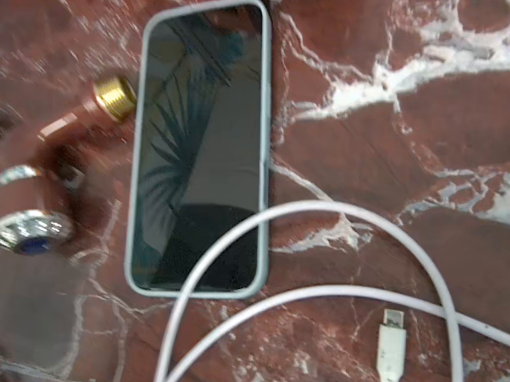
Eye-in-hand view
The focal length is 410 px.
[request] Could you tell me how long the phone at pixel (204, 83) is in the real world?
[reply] My estimate is 13.8cm.
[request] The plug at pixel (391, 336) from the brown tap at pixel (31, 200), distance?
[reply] The distance is about 18.4cm.
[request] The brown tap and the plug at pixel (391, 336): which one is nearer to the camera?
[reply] It looks like the plug is nearer.
